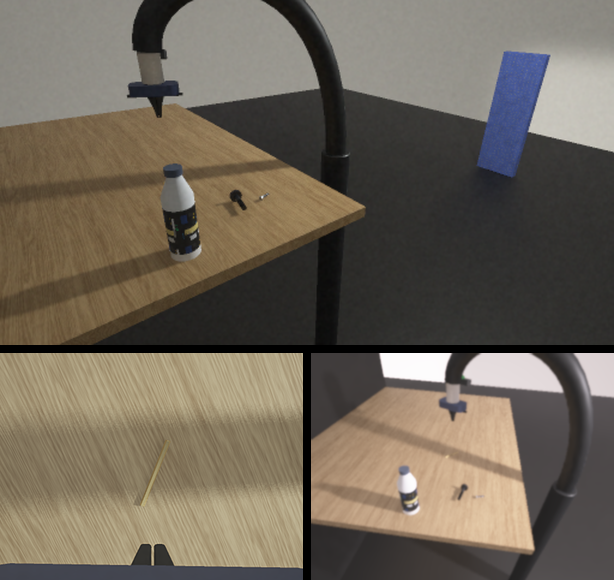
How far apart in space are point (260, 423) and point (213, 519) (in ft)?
0.365

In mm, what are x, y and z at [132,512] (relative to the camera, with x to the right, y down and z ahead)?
(-21, 49, 314)

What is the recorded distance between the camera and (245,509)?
0.313 meters

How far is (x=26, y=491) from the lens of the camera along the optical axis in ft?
1.018

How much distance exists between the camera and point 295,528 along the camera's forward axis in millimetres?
317

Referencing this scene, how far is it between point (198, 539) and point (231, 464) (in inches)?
3.50

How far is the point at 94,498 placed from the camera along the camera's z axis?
0.311m

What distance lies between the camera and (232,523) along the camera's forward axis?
31.6 cm

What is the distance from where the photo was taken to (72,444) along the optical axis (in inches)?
11.79

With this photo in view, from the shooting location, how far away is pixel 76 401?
290 millimetres

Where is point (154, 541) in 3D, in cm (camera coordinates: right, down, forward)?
(0.3, 8.1, 32.1)

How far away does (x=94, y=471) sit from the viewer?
0.305 m

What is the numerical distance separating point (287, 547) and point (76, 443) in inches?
9.93

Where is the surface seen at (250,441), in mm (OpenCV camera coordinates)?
(101, -25, 298)

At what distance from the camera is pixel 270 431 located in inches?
11.63
